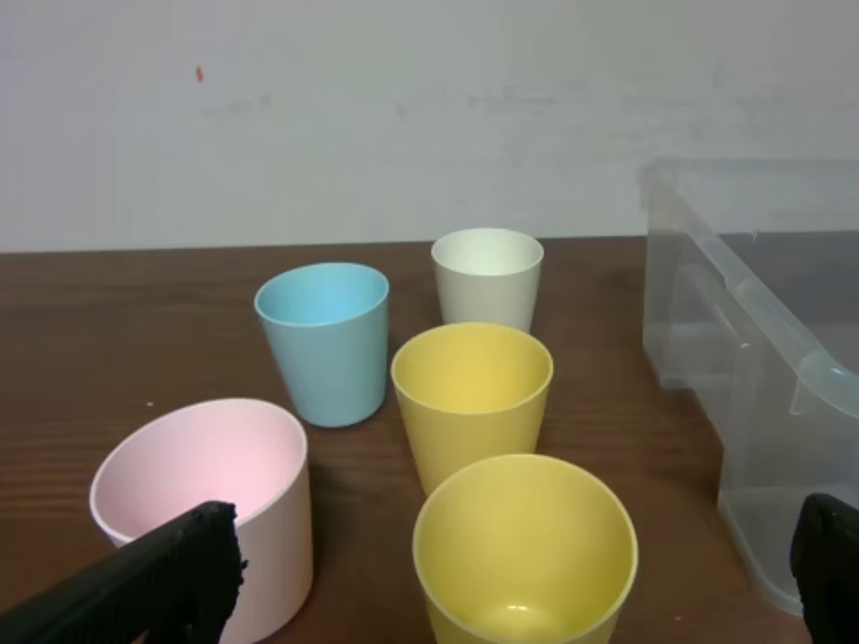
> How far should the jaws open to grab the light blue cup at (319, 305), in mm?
66 millimeters
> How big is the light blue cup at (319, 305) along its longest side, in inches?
3.9 inches
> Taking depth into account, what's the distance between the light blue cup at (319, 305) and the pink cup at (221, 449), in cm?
12.6 centimeters
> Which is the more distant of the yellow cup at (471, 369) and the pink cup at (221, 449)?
The yellow cup
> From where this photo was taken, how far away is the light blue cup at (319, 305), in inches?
14.3 inches
